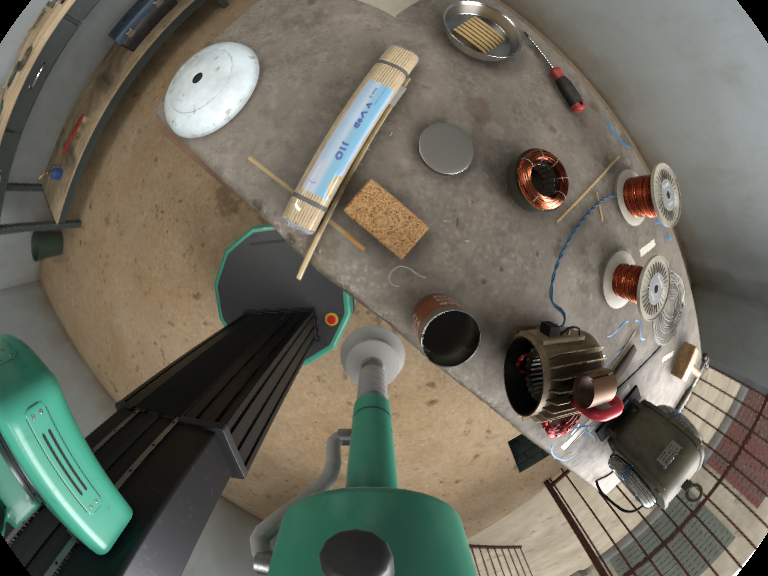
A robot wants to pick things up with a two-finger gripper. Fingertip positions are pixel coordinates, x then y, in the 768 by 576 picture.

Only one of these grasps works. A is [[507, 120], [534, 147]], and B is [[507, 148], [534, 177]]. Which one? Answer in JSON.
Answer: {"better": "B", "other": "finger_hits_object"}

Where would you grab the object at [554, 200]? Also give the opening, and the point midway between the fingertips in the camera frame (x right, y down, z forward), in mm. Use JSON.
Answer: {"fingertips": [[504, 201], [537, 185]], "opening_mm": 70, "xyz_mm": [214, -147, 372]}

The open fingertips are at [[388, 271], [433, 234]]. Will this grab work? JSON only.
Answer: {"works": false, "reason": "slips"}

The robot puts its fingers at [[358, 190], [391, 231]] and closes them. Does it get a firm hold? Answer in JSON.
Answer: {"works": false, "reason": "finger_hits_object"}

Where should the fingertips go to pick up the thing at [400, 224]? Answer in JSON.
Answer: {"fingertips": [[367, 240], [403, 198]]}

